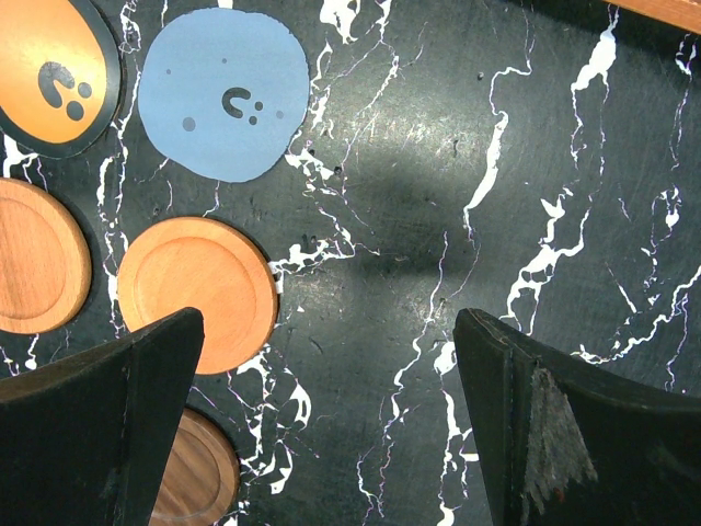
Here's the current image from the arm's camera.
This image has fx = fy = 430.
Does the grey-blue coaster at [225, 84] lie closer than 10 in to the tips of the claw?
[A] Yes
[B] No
[A] Yes
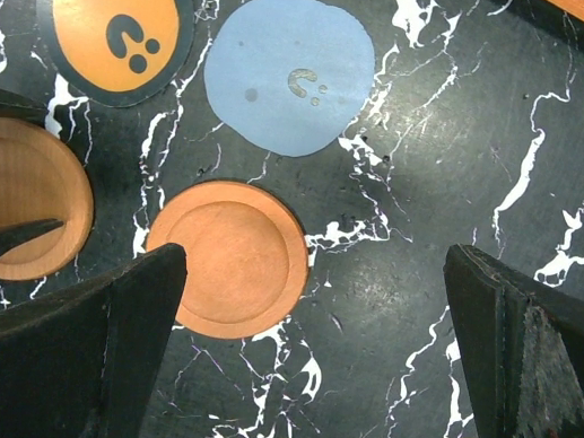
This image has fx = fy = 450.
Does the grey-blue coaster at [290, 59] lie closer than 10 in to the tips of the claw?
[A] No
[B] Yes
[B] Yes
